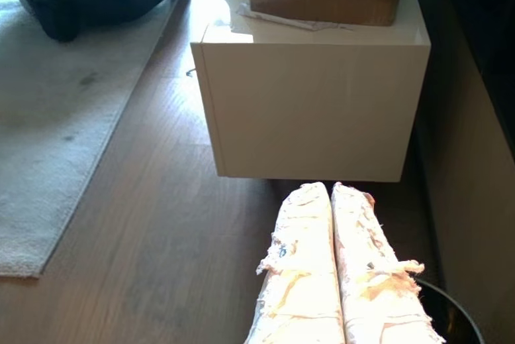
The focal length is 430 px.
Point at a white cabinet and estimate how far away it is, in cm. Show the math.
Pixel: (314, 105)
Endpoints: (205, 115), (423, 79)
Span in the image = √((423 - 205)² + (115 - 79)²) = 221 px
Real span ≈ 39.0 cm
Distance from the camera = focal length × real span / span in the image = 430 × 39.0 / 221 = 75.9 cm
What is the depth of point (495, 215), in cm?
60.1
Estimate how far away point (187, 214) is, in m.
1.00
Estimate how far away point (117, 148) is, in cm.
114.8
